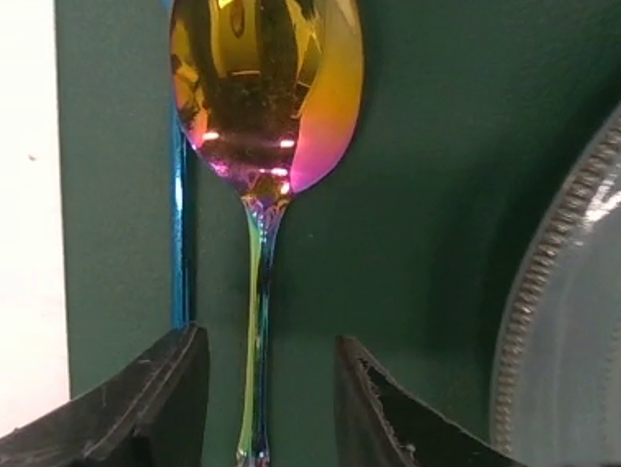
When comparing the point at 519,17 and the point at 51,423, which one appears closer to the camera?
the point at 51,423

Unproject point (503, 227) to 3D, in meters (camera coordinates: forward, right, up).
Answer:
(0.158, 0.047, 0.001)

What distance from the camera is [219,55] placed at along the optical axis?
0.439ft

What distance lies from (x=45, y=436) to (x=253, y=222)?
0.083 meters

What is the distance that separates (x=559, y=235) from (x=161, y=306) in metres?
0.103

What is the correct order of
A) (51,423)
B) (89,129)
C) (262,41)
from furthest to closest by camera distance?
(89,129) → (262,41) → (51,423)

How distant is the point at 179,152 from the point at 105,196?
0.025 metres

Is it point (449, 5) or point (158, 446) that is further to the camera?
point (449, 5)

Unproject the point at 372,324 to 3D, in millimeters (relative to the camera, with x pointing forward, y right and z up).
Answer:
(170, 16, -24)

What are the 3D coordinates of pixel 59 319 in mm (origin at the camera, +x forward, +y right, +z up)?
(180, -72, -25)

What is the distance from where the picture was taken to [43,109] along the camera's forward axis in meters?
0.161

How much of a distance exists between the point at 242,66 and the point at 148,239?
0.058 m

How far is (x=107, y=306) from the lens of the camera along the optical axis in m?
0.177

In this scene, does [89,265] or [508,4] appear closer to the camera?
[508,4]

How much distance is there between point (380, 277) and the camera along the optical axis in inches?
6.52

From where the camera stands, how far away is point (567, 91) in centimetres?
14.7

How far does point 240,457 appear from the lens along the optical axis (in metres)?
0.187

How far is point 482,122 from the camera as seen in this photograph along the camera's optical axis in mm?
151

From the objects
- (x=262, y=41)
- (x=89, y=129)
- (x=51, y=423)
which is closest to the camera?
(x=51, y=423)

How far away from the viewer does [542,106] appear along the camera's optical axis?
149 mm

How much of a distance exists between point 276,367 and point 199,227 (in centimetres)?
4.5

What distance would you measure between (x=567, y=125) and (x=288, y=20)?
0.068m

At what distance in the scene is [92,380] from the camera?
18.5 cm
